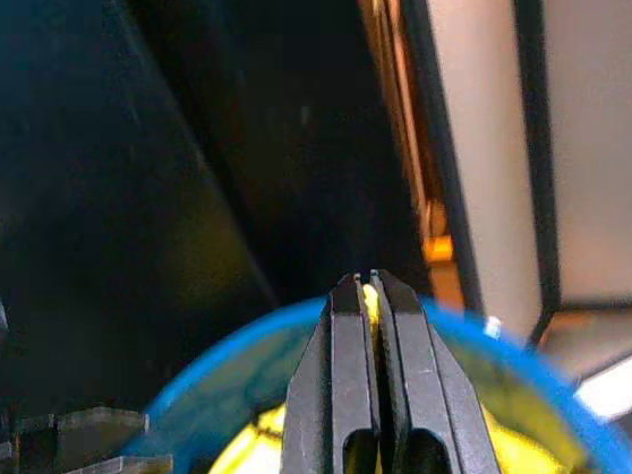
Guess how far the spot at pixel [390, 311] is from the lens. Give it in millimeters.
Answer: 89 millimeters
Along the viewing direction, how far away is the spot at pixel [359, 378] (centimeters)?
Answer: 7.4 centimeters
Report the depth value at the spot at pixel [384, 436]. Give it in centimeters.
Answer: 7.9 centimeters
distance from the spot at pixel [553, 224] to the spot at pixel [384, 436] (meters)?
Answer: 0.885 meters
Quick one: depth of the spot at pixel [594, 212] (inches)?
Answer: 33.2 inches
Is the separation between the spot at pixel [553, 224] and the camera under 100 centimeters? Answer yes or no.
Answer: yes
